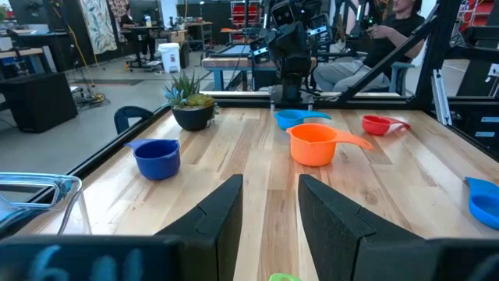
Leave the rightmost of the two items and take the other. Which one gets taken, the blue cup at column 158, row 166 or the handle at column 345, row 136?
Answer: the blue cup
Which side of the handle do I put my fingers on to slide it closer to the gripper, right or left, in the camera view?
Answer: right
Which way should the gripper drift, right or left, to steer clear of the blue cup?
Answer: right
